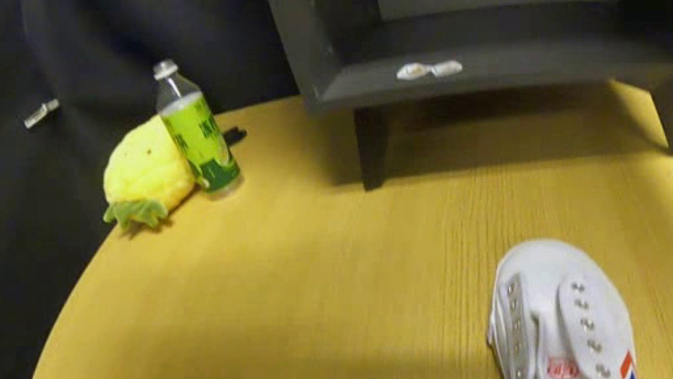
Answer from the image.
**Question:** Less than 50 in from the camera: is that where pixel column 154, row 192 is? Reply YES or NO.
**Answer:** YES.

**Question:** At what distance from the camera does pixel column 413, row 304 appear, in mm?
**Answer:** It's roughly 311 mm from the lens.

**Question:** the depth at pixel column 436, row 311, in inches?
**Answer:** About 11.8 in from the camera.

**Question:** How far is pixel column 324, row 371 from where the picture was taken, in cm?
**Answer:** About 29.2 cm.

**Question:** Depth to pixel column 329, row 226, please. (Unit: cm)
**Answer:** It's about 42.5 cm away.

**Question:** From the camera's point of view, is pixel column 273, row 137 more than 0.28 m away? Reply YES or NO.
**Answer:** YES.

